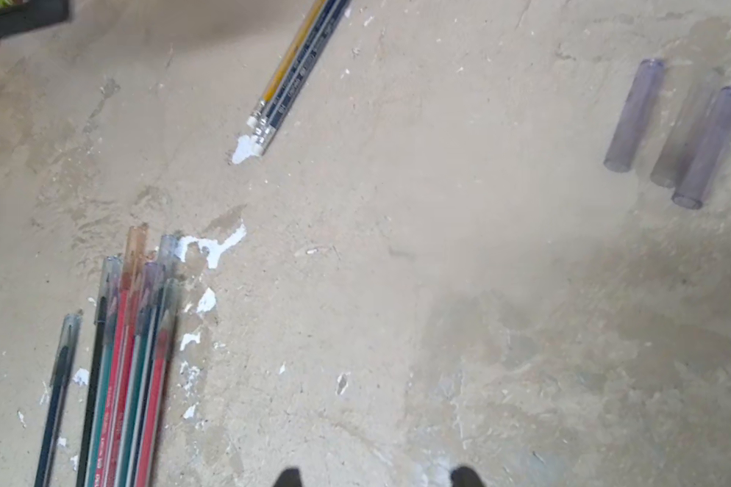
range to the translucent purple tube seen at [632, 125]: 0.208 m
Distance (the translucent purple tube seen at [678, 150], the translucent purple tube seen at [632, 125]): 0.020 m
